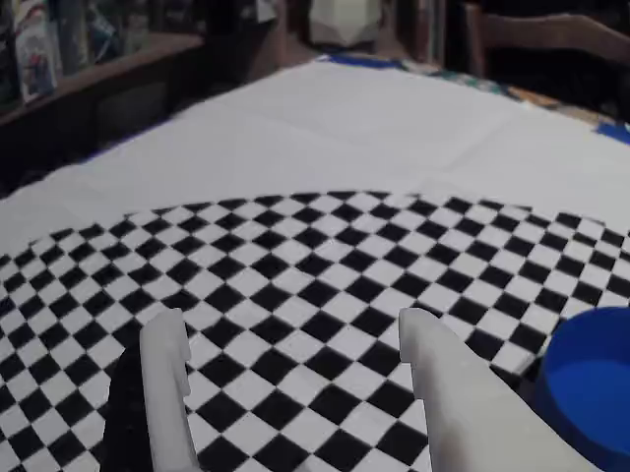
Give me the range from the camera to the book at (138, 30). 37.6 inches.
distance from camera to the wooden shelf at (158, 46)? 38.3 inches.
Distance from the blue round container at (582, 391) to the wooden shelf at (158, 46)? 39.3 inches.
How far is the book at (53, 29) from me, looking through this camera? 31.7 inches.
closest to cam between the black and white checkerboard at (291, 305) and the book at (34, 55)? The black and white checkerboard.
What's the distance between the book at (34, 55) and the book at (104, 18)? 7.3 inches.
